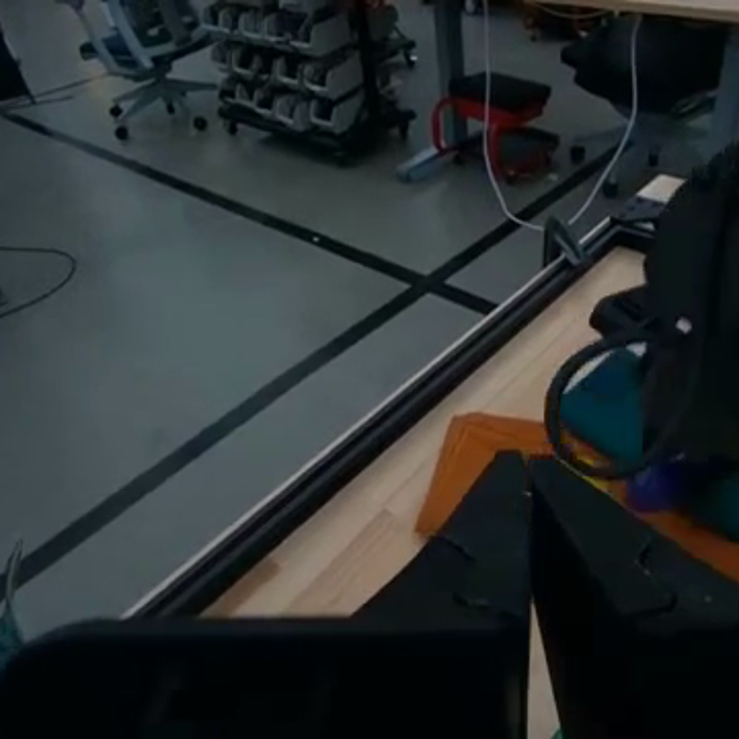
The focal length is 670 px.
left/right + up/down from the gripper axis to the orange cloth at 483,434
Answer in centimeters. Right: 0.2 centimeters / down: 16.0 centimeters.
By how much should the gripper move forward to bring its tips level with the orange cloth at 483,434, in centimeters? 36.6 centimeters.
